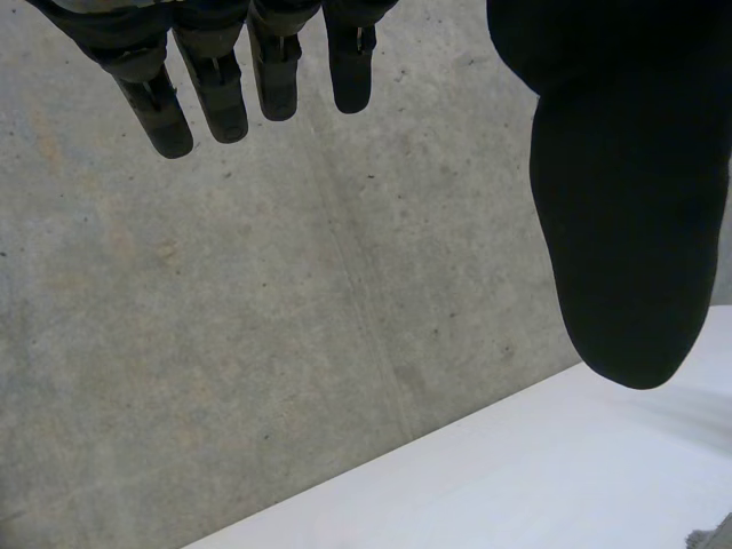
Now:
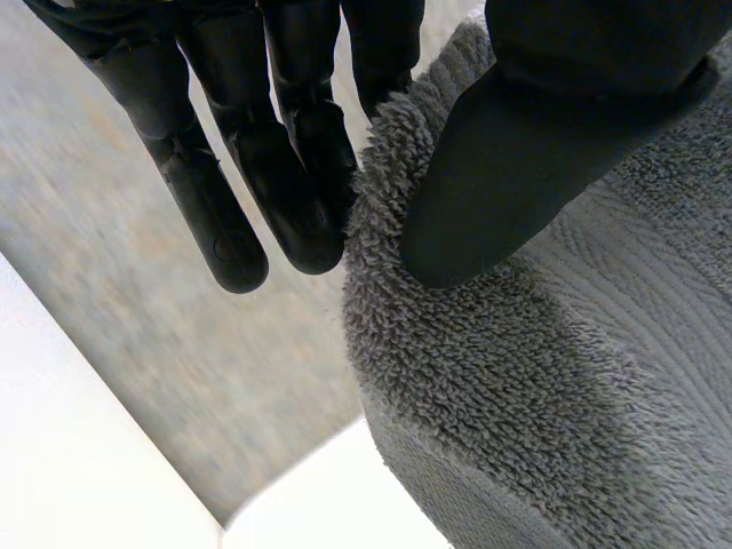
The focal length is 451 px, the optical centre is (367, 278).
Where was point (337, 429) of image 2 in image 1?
[205, 531]
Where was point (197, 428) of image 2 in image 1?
[42, 497]
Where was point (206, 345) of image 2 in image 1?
[84, 404]
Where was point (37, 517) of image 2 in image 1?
out of view
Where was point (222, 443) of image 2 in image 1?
[66, 520]
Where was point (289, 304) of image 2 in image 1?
[191, 381]
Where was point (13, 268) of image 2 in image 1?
out of view
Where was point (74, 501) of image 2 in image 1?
out of view
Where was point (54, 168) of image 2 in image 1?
out of view
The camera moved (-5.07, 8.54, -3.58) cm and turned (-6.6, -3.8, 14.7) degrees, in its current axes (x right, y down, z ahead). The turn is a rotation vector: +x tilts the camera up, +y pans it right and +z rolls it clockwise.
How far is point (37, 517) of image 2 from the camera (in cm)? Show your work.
In image 1: out of view, so can't triangulate
Estimated depth ≈ 41.6 cm
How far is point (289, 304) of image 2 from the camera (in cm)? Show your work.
In image 1: (191, 381)
Lens distortion: small
With the camera's turn undone = (191, 381) rotated by (6.6, 3.8, -14.7) degrees = (252, 362)
Disparity in y = 362 - 304 = 58 px
Pixels from centre = 362 - 278 = 84 px
Depth = (focal length * move down - pixels from centre * move ahead) / disparity = (451 * 8.54 - 84 * (-3.58)) / 58 = (3851.54 - (-300.72)) / 58 = 4152.26 / 58 = 71.6 cm
